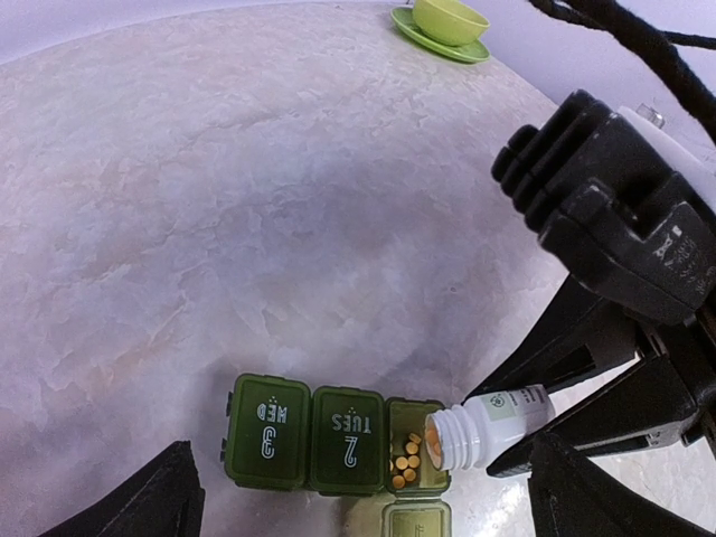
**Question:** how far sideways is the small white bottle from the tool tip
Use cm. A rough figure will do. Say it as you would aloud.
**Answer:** right by four centimetres

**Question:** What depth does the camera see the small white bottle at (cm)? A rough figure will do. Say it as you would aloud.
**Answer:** thirteen centimetres

